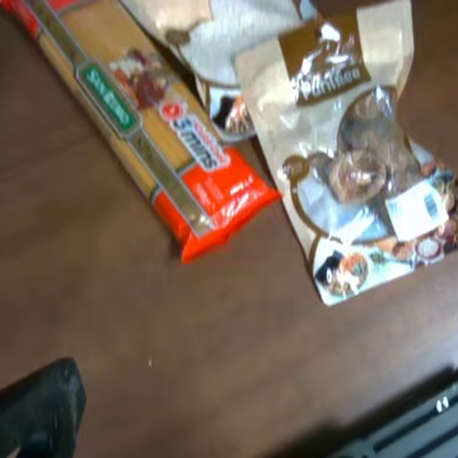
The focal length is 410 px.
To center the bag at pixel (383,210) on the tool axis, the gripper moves 8.1 cm to the right and 6.3 cm down.
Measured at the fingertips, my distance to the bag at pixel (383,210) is 28.1 cm.
